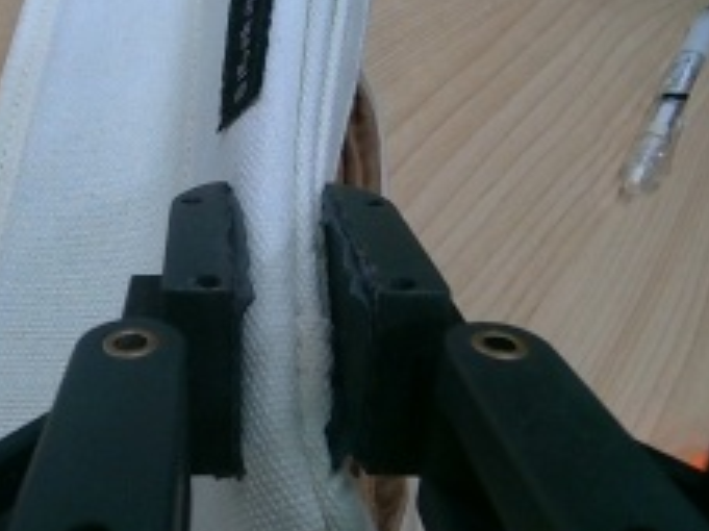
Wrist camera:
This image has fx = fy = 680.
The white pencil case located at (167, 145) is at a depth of 181 mm.
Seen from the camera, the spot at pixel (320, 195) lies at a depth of 118 mm.
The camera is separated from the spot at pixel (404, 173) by 237 mm.
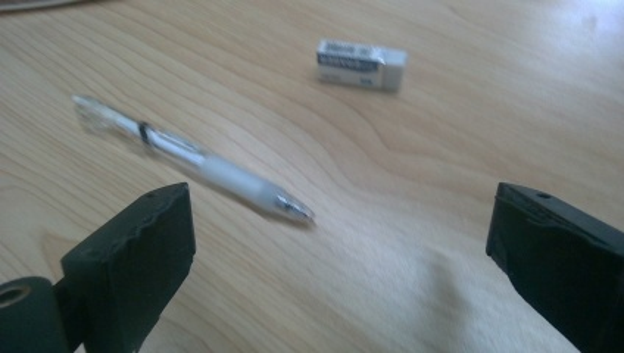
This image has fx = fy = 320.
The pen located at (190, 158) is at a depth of 144 mm.
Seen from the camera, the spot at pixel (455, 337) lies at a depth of 109 mm.
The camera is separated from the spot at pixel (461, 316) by 112 mm.
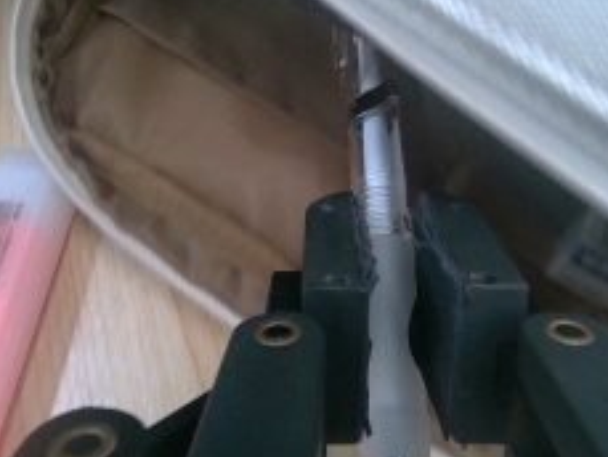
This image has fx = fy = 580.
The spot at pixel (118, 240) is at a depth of 148 mm.
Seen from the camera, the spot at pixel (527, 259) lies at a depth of 115 mm.
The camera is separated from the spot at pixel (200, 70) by 163 mm.
